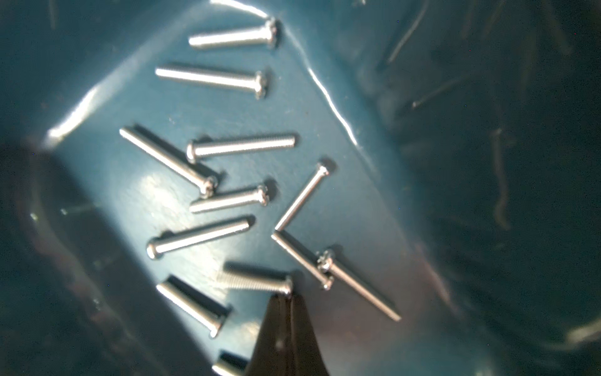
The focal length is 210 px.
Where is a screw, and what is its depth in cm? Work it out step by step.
Position in the image: (205, 183)
Edges: (130, 127), (213, 191)
Apparent size = √((213 − 130)² + (191 − 127)²) = 105 px
Physical size ≈ 4.2 cm
Distance from the camera = focal length × physical size ÷ apparent size = 210 × 4.2 ÷ 105 = 8.4 cm
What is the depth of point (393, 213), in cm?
9.1
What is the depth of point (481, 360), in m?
0.098
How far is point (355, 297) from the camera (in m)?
0.096
